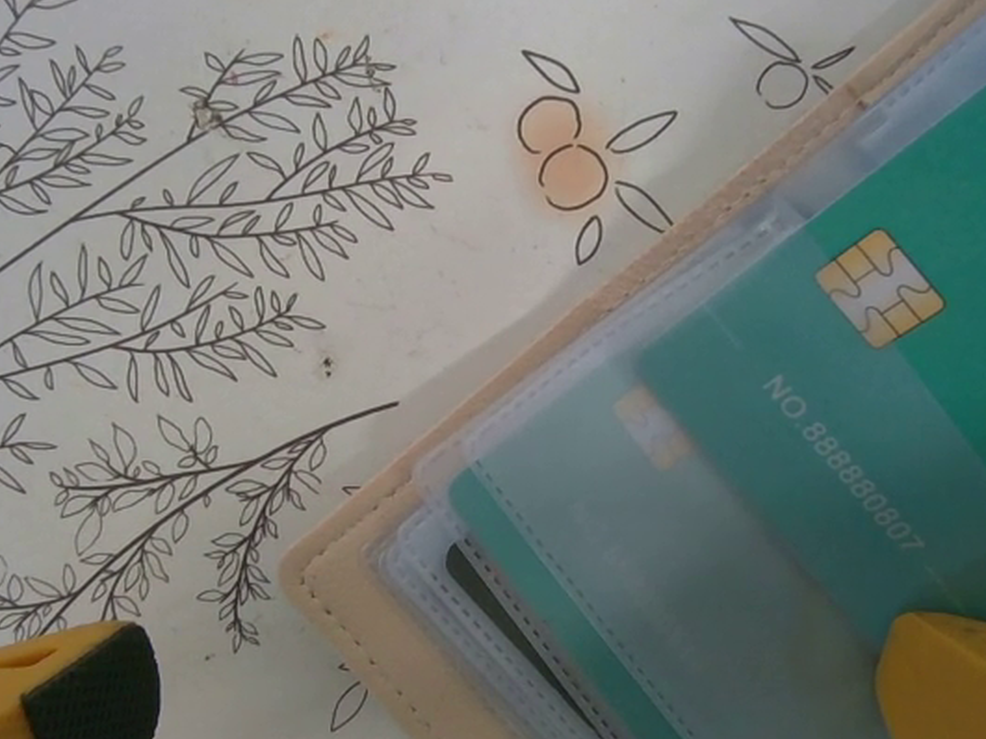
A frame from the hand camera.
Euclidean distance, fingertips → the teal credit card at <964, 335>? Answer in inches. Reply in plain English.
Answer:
From the end effector fingertips to the teal credit card at <964, 335> it is 2.6 inches.
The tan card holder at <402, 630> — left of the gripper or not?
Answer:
yes
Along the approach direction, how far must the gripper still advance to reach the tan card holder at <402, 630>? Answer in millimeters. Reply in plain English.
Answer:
Depth-wise, along the approach, the tan card holder at <402, 630> lies in front of the fingers by 12 millimeters.
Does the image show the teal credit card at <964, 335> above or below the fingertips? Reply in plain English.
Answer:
In the image, the teal credit card at <964, 335> is above the fingertips.
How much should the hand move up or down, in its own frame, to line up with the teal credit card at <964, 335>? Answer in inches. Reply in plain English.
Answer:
The TCP, moving up or down in gripper coordinates to center on the teal credit card at <964, 335>, needs to go 1.6 inches up.
